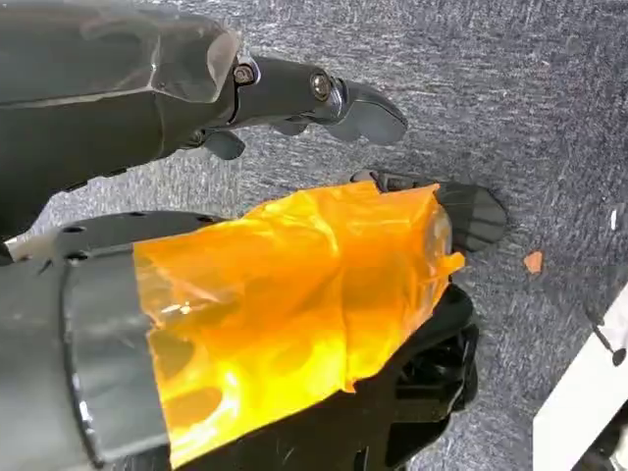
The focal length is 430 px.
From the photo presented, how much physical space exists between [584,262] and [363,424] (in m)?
0.518

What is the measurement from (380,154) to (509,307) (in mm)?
304

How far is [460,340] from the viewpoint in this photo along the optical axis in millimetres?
244

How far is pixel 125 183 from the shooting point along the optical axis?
3.366ft

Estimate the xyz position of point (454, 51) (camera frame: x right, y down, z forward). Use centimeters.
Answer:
(19.5, -25.6, 60.4)

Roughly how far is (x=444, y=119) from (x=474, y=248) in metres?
0.195

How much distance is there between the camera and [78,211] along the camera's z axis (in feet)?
3.763

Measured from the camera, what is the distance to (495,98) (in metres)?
0.592

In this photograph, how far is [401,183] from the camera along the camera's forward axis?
0.681 m

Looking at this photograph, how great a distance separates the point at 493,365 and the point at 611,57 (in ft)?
1.484

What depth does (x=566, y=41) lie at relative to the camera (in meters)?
0.540

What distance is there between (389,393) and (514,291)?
0.503 meters

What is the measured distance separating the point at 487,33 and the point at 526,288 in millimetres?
358

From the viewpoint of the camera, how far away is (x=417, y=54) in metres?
0.629

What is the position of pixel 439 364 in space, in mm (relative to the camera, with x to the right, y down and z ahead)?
(68, 71, 236)

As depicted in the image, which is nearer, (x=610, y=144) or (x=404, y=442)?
(x=404, y=442)

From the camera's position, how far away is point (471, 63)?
1.959 feet

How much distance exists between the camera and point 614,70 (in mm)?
524

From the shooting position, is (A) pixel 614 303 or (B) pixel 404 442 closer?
(B) pixel 404 442

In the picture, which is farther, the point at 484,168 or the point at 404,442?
the point at 484,168

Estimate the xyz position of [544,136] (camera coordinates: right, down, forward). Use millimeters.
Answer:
(301, -129, 574)
